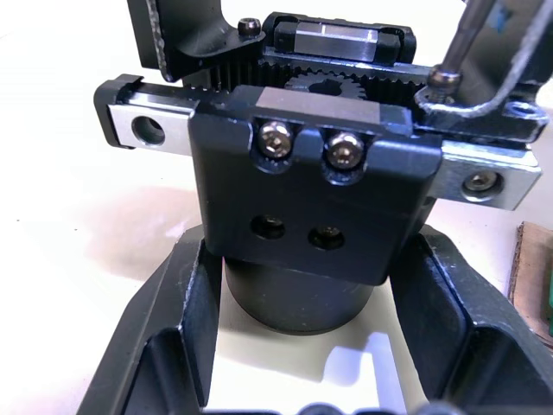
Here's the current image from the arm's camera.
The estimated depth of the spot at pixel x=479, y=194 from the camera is 2.4 in.
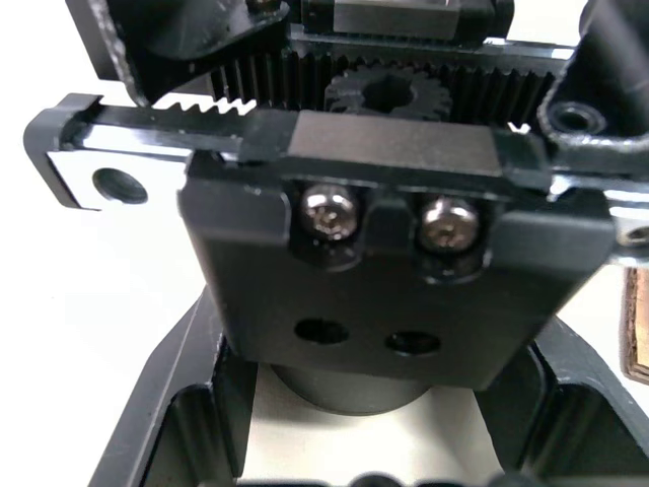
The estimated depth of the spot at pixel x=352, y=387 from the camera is 2.7 in.
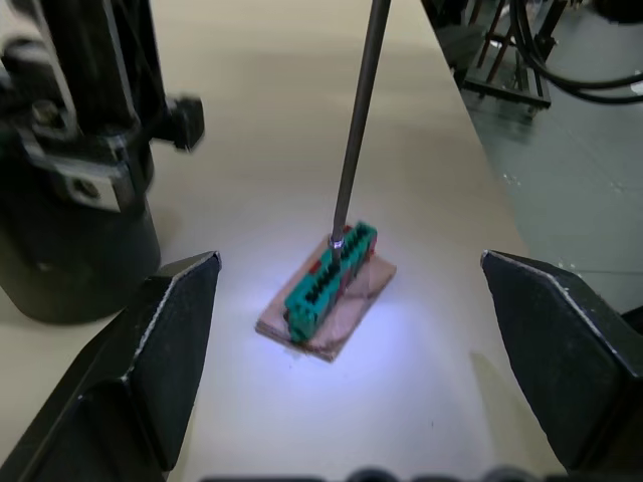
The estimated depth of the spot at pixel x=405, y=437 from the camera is 4.4 in.
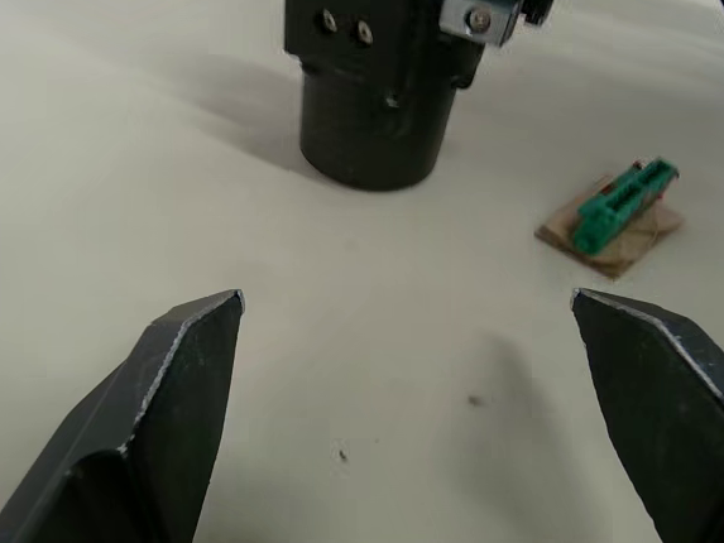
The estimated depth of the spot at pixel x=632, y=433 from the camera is 3.1 in.
